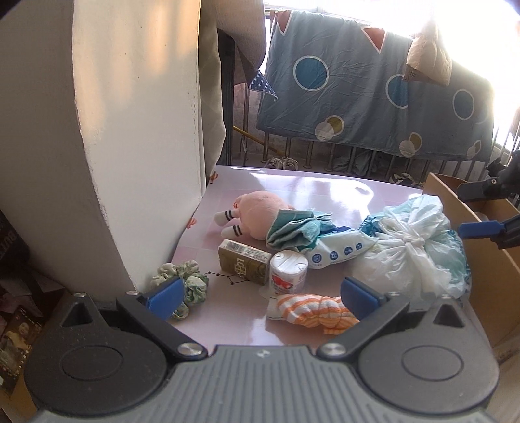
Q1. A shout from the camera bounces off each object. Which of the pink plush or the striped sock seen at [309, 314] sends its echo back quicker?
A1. the striped sock

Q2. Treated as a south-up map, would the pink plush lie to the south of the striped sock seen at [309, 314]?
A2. yes

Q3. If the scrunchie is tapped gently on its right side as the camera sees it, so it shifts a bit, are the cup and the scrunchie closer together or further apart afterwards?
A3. further apart

